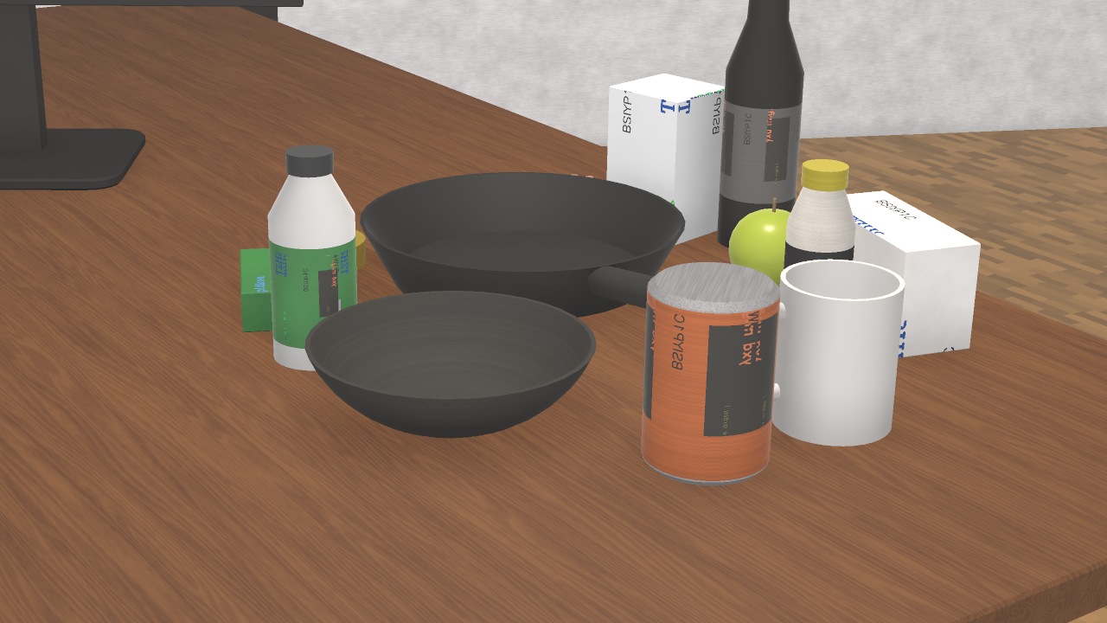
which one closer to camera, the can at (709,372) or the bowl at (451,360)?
the can

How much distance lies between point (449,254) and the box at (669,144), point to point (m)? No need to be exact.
0.2 metres

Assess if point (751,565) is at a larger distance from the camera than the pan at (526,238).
no

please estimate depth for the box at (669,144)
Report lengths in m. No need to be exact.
1.3 metres

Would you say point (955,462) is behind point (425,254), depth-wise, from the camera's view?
no

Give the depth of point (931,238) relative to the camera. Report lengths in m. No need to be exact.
1.2 metres

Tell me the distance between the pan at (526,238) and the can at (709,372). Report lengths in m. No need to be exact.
0.4 metres

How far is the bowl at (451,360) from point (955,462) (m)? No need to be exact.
0.3 metres

